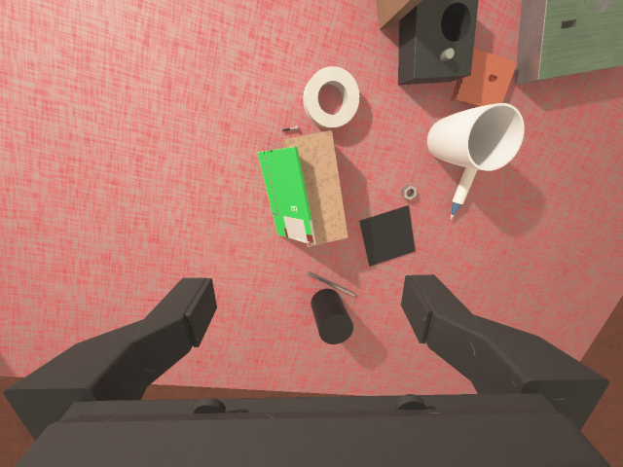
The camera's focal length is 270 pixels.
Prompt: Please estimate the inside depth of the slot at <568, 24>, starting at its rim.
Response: about 9 mm

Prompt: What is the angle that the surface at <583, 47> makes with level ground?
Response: about 0°

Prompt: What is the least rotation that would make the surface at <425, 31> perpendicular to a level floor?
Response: about 90°

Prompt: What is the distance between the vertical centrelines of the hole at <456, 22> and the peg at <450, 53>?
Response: about 30 mm

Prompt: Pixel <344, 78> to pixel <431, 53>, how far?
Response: about 89 mm

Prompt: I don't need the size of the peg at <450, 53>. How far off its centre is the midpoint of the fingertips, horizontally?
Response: about 214 mm

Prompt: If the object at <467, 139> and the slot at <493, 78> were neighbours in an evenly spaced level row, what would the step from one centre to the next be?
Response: about 77 mm

